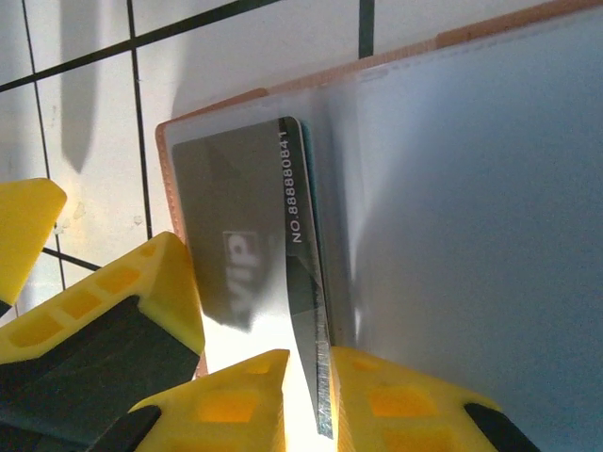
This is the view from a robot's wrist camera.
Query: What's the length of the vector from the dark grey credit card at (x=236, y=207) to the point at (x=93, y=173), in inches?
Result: 4.2 inches.
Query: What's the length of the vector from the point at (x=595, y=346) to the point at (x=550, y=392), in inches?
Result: 0.5 inches.
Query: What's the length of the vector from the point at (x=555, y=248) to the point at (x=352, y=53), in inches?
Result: 2.4 inches.
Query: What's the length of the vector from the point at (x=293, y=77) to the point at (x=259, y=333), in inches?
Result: 3.0 inches.
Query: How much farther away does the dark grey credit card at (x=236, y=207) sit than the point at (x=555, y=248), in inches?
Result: 1.8 inches.
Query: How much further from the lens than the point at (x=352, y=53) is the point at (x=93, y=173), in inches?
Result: 3.5 inches.
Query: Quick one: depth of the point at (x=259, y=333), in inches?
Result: 4.6 inches.
